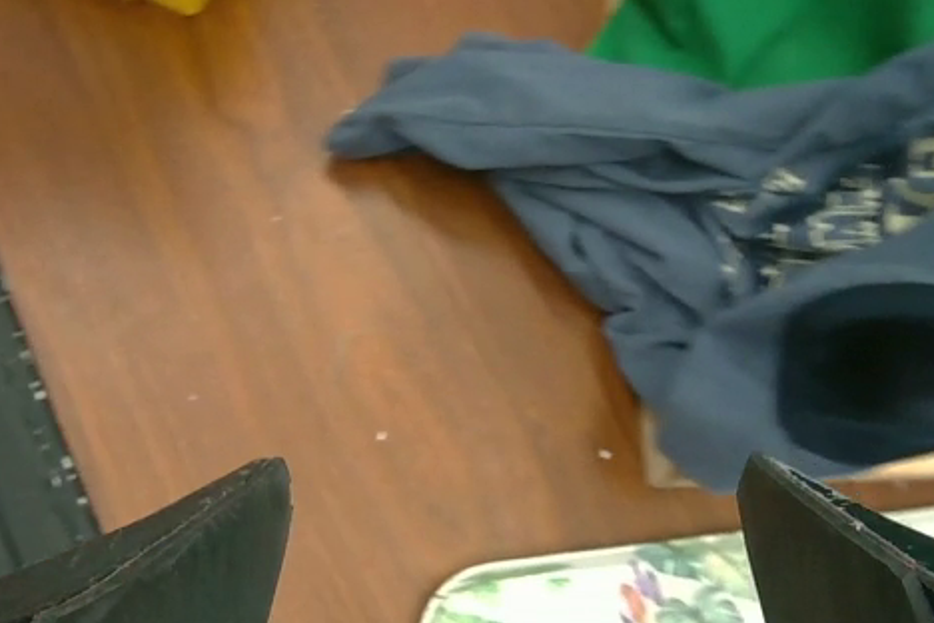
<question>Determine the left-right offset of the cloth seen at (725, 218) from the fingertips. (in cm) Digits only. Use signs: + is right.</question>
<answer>11.8</answer>
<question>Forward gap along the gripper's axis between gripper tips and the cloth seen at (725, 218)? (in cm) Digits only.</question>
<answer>27.8</answer>
